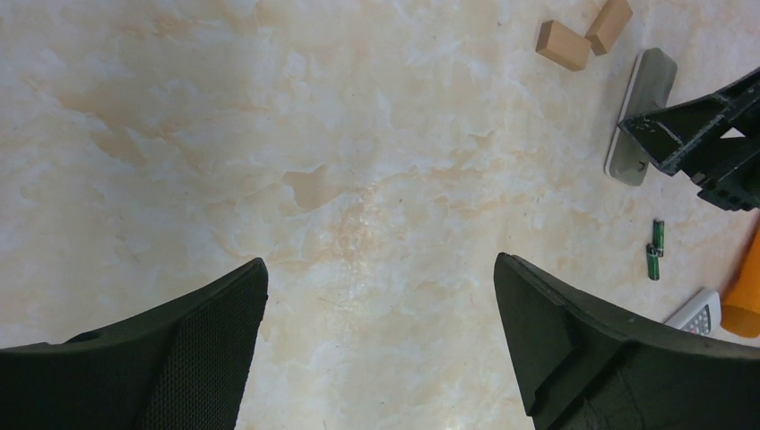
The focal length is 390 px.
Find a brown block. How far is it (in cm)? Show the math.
Position in the image: (563, 47)
Endpoints: (555, 62), (571, 30)
Apparent size = √((571 - 555)² + (62 - 30)²) = 36 px
Actual size ≈ 2.9 cm
Distance = focal length · actual size / apparent size = 390 · 2.9 / 36 = 31.4 cm
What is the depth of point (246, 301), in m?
0.121
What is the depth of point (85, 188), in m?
0.210
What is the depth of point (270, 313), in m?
0.265
